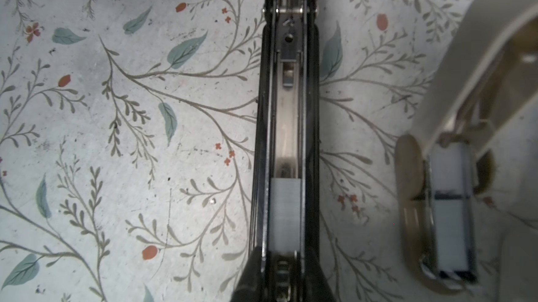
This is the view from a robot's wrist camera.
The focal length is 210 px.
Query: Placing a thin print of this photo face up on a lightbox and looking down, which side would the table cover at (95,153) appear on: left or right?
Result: Left
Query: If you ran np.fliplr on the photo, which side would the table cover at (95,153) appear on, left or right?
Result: Right
